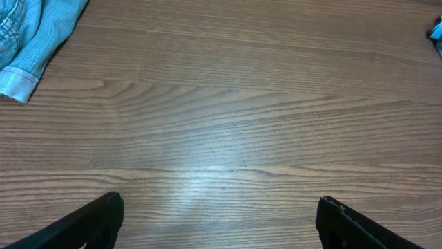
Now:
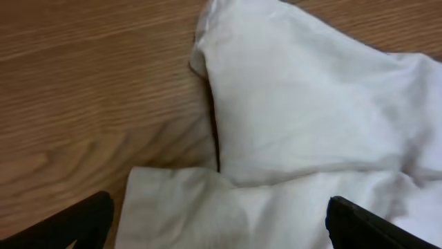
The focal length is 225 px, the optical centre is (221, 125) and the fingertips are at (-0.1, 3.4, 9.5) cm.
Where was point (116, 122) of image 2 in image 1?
[149, 77]
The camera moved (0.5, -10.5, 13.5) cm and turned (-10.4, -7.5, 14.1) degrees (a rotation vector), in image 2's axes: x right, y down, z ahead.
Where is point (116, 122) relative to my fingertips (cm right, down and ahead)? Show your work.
Match in image 1: (149, 77)
Lens distortion: small
Corrected for the turn = (149, 77) rotated by (10.4, 7.5, -14.1) degrees = (163, 51)
Parallax in y = 51 − 122 = -71 px
Pixels from centre = 51 − 125 = -74 px
Depth = (focal length × move down − pixels from centre × move ahead) ÷ parallax = (225 × (-10.5) − (-74) × 13.5) ÷ (-71) = (-2362.5 − (-999)) ÷ (-71) = -1363.5 ÷ (-71) = 19.2 cm
Right of the camera ≈ -9.1 cm
Down from the camera ≈ -0.2 cm
From the fingertips = (right, down, depth) − fingertips = (-9.1, -0.2, 19.2) − (-0.1, 3.4, 9.5) = (-9.0, -3.6, 9.7) cm
If I closed now, would that point be between the fingertips? no
